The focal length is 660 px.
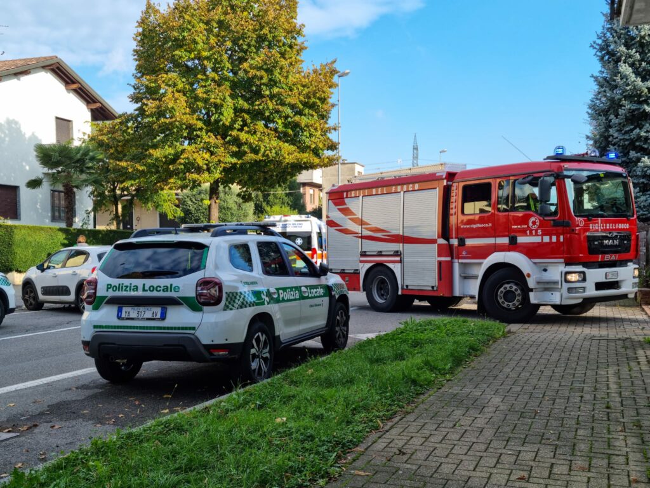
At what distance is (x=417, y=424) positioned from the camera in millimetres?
5027

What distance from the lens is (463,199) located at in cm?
1290

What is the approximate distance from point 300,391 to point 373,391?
66 cm

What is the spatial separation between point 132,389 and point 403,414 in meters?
3.32

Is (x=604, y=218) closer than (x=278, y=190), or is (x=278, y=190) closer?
(x=604, y=218)

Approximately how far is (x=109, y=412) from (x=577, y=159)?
9282mm

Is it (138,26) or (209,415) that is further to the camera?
(138,26)

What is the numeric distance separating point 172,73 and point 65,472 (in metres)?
24.6

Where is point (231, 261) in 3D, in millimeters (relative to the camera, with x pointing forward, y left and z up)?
(6969, 993, -185)

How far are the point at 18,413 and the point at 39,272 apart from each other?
1035cm

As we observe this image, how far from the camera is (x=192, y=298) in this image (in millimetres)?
6488

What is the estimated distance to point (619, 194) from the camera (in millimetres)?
12125

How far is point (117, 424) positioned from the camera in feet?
18.9

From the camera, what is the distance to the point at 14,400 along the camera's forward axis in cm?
668

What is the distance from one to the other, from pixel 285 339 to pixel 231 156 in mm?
20295

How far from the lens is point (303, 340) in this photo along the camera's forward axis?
8203 mm

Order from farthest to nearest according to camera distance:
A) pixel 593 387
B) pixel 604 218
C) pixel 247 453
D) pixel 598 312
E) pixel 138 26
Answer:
pixel 138 26 → pixel 598 312 → pixel 604 218 → pixel 593 387 → pixel 247 453

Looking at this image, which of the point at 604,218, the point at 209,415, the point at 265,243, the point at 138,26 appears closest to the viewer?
the point at 209,415

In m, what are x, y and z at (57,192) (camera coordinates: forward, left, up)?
(31.56, 12.86, 2.46)

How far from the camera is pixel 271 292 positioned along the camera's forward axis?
7.42 metres

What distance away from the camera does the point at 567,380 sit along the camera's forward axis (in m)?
6.55

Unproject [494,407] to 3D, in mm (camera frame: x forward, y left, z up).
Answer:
(5453, -1410, -1357)

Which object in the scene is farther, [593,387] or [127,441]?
[593,387]
